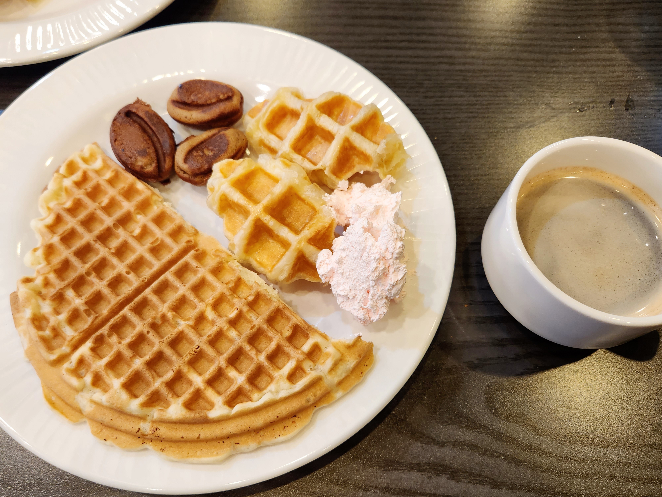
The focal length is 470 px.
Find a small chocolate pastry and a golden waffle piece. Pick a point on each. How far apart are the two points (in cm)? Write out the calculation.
Small chocolate pastry: pixel (143, 142), depth: about 26.0 cm
Golden waffle piece: pixel (165, 325), depth: about 24.2 cm
Difference across the image: about 9.9 cm
Depth difference = 26.0 - 24.2 = 1.8 cm
Total distance = sqrt(difference across the image^2 + depth difference^2) = sqrt(9.9^2 + 1.8^2) = 10.1 cm
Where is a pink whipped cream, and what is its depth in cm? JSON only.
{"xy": [365, 250], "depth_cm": 21.9}
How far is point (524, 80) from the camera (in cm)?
31.4
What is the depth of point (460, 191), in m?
0.28
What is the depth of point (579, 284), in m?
0.22
